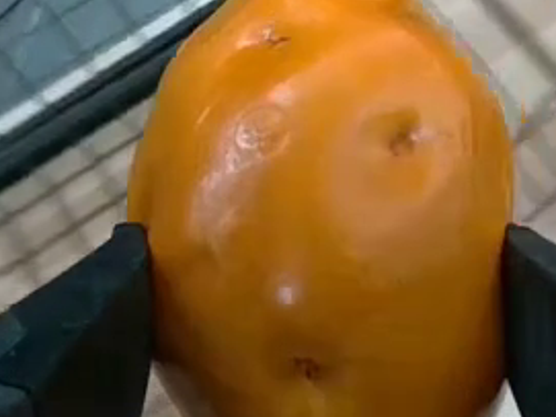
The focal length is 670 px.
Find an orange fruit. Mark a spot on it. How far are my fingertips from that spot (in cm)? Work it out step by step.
Where the fingertips would meet: pixel (325, 253), depth ≈ 11.0 cm
Orange fruit: pixel (321, 202), depth ≈ 8.6 cm
Ahead = object depth - fingertip depth = 8.6 - 11.0 = -2.4 cm
Right of the fingertips ≈ -0.3 cm
Down from the fingertips ≈ -1.1 cm
Distance = sqrt(ahead^2 + right^2 + down^2) = sqrt((-2.4)^2 + (-0.3)^2 + (-1.1)^2) = 2.7 cm
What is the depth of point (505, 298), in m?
0.096
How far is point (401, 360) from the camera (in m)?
0.086
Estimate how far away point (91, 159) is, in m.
0.364
